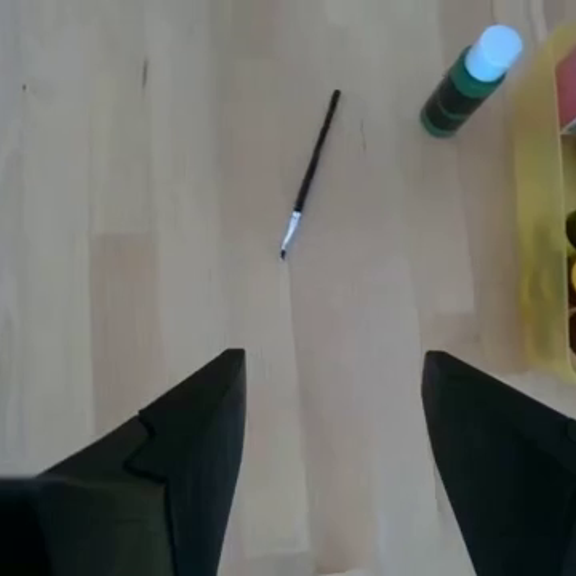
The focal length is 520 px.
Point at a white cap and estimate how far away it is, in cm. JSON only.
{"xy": [495, 50], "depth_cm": 31.5}
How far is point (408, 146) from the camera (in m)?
0.406
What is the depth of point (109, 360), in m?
0.359
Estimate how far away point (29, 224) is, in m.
0.367
